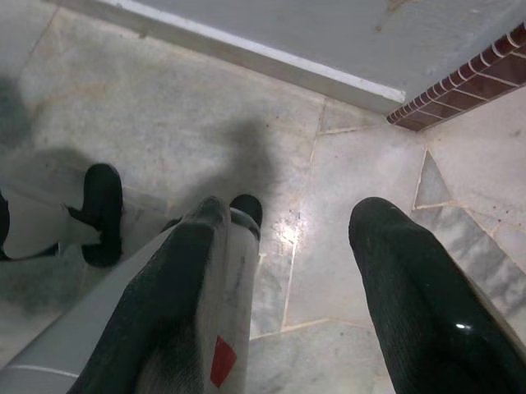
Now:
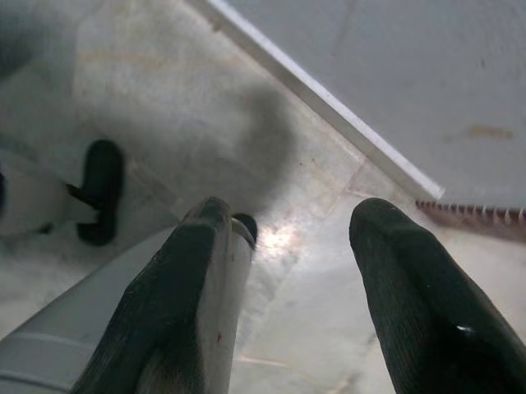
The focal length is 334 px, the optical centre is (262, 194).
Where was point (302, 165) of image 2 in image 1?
[269, 126]
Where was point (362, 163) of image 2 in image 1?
[324, 102]
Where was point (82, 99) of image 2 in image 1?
[47, 146]
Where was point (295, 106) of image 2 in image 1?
[242, 75]
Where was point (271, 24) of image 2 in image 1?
out of view
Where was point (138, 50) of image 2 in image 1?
[80, 82]
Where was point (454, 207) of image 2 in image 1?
[417, 100]
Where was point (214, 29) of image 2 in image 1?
[142, 36]
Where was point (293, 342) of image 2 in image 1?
[327, 294]
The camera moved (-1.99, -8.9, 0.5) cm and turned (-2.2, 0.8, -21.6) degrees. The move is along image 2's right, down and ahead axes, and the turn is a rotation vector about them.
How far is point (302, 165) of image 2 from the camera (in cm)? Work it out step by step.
Match in image 1: (269, 126)
Lens distortion: small
With the camera's turn undone = (269, 126) rotated by (2.2, -0.8, 21.6) degrees = (292, 119)
Shift in y = 119 − 165 = -46 px
Pixels from centre = 119 − 194 = -75 px
Depth = (focal length × move down − pixels from centre × move ahead) / shift = (334 × (-8.9) − (-75) × 0.5) / (-46) = (-2972.6 − (-37.5)) / (-46) = -2935.1 / (-46) = 63.8 cm
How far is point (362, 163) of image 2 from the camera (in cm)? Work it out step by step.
Match in image 1: (324, 102)
Lens distortion: small
With the camera's turn undone = (324, 102) rotated by (2.2, -0.8, 21.6) degrees = (352, 117)
Shift in y = 117 − 163 = -46 px
Pixels from centre = 117 − 194 = -77 px
Depth = (focal length × move down − pixels from centre × move ahead) / shift = (334 × (-8.9) − (-77) × 0.5) / (-46) = (-2972.6 − (-38.5)) / (-46) = -2934.1 / (-46) = 63.8 cm
